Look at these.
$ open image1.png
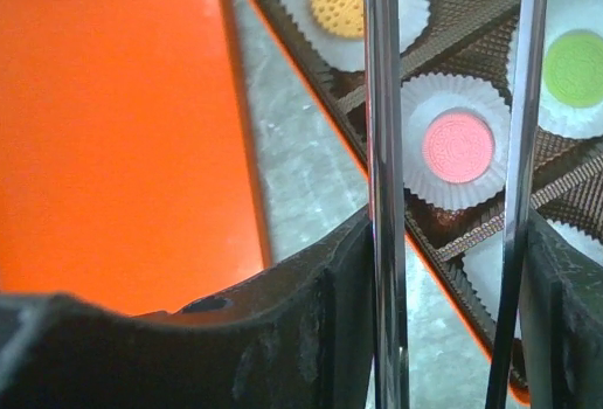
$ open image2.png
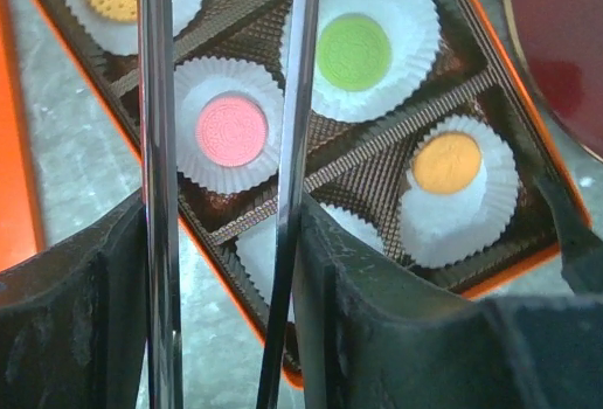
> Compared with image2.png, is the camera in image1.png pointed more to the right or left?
left
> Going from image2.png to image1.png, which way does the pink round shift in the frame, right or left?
right
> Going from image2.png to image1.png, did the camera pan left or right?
left
